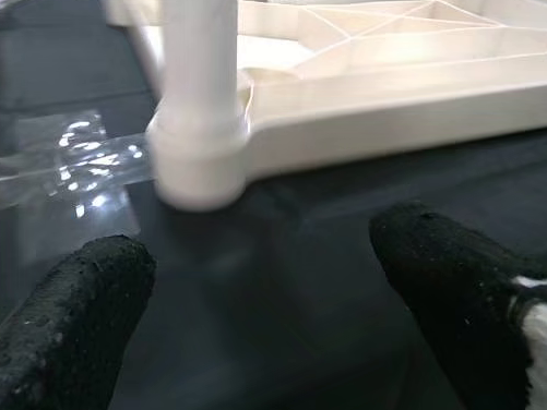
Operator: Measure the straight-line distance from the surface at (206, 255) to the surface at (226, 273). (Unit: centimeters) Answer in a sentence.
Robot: That's roughly 1.4 cm.
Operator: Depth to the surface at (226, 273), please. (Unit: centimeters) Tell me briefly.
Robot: About 18.7 cm.
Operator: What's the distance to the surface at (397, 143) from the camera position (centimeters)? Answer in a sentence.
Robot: I'd say 25.9 cm.
